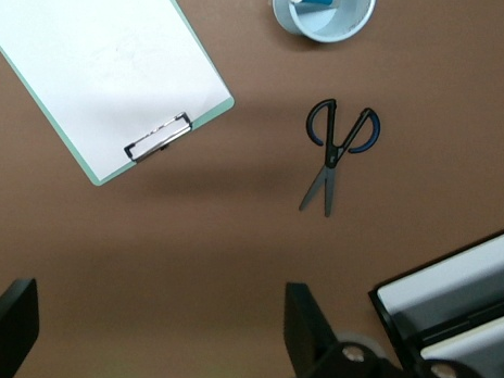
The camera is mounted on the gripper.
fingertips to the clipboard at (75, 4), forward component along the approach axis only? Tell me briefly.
0.381 meters more.
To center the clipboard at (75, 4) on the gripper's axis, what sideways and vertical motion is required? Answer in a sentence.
It's 0.131 meters to the left and 0.185 meters up.
